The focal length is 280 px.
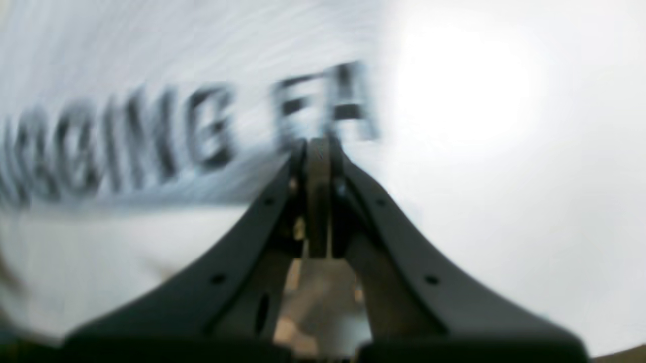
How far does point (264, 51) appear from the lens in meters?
0.147

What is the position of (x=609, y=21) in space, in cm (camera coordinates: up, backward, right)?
(6.4, -10.8, 11.5)

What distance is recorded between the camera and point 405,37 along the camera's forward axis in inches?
5.06

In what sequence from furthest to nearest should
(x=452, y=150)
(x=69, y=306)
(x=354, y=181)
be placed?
(x=69, y=306) → (x=452, y=150) → (x=354, y=181)

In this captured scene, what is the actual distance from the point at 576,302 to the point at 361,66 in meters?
0.152

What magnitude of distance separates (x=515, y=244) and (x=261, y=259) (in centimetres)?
12.6

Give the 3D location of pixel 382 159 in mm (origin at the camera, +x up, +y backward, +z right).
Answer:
(12, -141, 30)

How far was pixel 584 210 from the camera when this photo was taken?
121mm

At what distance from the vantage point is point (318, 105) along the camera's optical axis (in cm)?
14.5

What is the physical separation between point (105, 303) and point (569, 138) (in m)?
0.308

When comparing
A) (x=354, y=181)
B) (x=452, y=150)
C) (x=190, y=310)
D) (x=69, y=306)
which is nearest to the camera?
(x=190, y=310)

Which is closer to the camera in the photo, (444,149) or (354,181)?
(354,181)

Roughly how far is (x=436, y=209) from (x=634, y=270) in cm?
8.8

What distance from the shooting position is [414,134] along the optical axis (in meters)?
0.134

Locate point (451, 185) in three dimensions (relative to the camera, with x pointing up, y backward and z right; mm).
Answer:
(-2, -134, 62)

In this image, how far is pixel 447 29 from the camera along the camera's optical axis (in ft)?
0.405

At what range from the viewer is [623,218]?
118 mm

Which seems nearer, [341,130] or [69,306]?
[341,130]

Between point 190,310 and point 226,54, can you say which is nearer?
point 190,310

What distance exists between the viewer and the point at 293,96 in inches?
5.79

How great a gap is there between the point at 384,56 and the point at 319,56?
3.3 centimetres

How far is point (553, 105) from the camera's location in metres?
0.118

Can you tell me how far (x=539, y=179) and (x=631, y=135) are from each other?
37 millimetres
